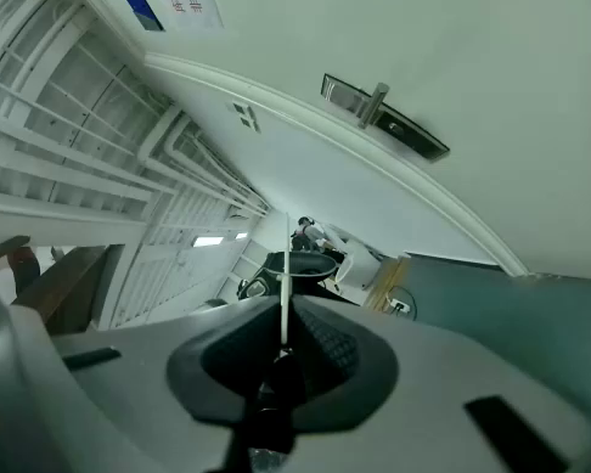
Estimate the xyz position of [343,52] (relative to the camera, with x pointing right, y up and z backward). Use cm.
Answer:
(9.6, 34.1, -23.8)

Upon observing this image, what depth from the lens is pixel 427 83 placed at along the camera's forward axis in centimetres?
21.2

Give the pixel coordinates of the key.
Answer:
(286, 281)

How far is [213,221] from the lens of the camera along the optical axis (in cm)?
332.9

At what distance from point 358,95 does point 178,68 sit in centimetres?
76.6

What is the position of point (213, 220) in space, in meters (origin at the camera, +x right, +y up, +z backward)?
(-1.564, 0.273, -3.301)

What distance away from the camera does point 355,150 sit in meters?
0.527

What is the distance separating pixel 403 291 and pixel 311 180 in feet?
4.012

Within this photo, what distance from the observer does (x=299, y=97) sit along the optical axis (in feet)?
1.422

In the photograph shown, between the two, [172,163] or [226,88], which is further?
[172,163]

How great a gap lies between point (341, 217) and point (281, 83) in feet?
4.664

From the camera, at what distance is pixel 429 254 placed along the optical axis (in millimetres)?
1195

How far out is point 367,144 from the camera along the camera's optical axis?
0.484 m

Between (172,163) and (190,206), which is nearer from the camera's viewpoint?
(172,163)

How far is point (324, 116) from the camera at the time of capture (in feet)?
1.530

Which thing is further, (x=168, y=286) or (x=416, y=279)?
(x=168, y=286)

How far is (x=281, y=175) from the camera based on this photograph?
146.4 cm

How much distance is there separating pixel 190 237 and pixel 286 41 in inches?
126.24
